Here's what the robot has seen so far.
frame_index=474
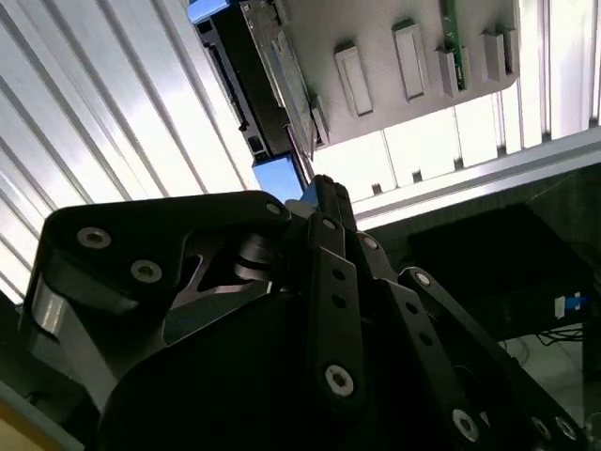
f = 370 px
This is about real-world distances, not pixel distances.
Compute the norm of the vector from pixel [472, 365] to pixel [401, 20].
About 26.7 centimeters.
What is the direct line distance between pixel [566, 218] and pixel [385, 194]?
About 121.9 centimeters.
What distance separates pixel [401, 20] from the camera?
About 28.0 centimeters.
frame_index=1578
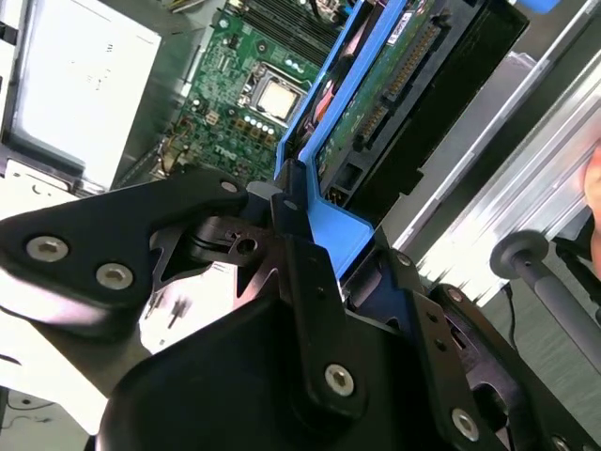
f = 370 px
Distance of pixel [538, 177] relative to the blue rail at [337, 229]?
About 45.9 centimeters.
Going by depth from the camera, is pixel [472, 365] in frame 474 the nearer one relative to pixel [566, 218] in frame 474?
Yes.
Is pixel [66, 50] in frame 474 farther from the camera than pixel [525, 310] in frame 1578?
No.
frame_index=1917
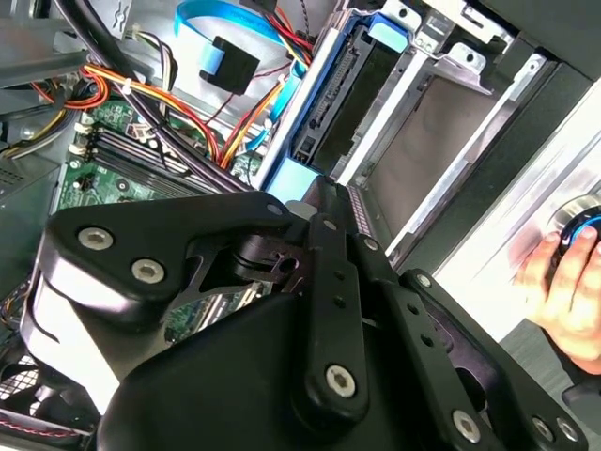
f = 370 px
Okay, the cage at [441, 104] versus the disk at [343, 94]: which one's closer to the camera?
The disk.
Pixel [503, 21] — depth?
About 14.4 centimeters.
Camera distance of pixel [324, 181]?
About 15.9 centimeters.
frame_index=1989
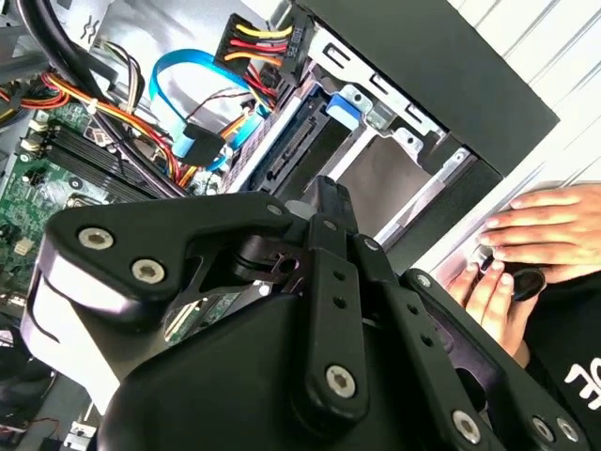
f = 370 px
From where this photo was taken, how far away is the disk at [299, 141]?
About 19.0 centimeters.
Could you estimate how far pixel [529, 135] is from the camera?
About 17.4 centimeters.
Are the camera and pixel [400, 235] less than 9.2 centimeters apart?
No.
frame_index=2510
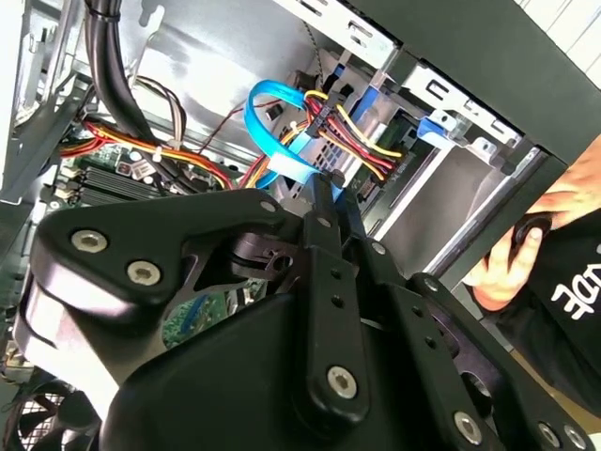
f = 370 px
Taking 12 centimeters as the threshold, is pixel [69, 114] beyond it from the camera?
Yes.
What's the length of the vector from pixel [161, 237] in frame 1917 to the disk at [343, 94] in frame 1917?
About 12.1 centimeters.
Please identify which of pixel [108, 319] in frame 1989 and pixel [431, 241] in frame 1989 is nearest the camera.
Pixel [108, 319] in frame 1989.
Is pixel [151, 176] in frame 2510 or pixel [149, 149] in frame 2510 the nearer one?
Pixel [149, 149] in frame 2510.
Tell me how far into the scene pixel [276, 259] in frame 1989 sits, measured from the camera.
About 11.5 centimeters.
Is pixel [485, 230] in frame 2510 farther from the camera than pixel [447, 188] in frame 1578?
No.
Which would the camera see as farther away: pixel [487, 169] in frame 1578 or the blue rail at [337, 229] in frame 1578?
Pixel [487, 169] in frame 1578.
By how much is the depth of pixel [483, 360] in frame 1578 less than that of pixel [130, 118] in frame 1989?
13.2 centimeters.
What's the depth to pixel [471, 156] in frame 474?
About 34.4 centimeters.
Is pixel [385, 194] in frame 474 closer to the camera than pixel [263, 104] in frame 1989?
No.
